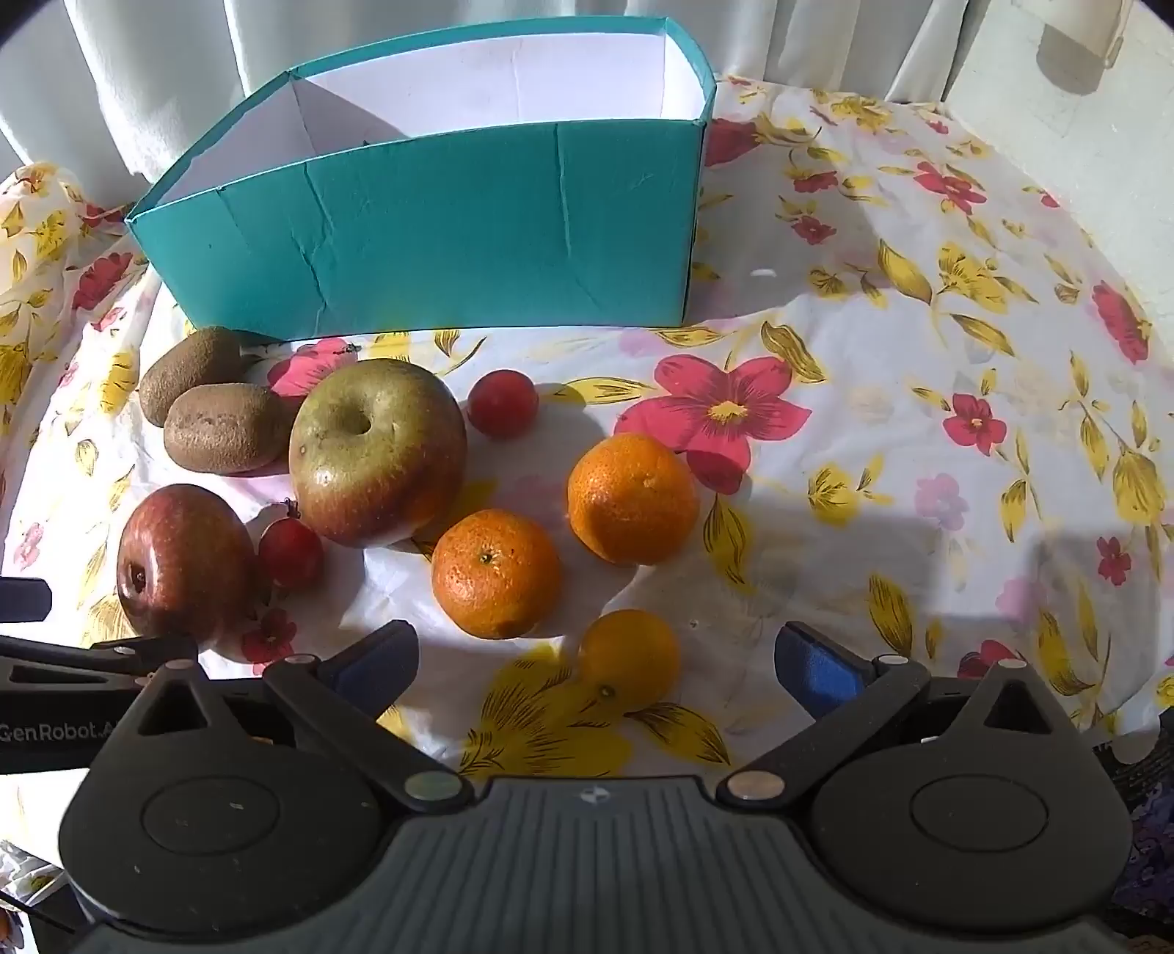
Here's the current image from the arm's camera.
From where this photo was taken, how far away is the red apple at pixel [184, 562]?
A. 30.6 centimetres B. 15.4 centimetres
B. 15.4 centimetres
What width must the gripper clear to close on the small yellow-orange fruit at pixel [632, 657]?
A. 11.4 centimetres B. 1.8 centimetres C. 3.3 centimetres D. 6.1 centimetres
C. 3.3 centimetres
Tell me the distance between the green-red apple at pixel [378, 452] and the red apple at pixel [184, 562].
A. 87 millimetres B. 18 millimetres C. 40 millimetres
A. 87 millimetres
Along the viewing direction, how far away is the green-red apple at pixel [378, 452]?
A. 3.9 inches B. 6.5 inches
B. 6.5 inches
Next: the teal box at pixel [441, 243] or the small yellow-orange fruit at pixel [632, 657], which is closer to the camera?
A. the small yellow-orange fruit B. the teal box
A. the small yellow-orange fruit
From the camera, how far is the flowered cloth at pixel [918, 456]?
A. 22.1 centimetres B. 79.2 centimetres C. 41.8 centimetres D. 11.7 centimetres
A. 22.1 centimetres
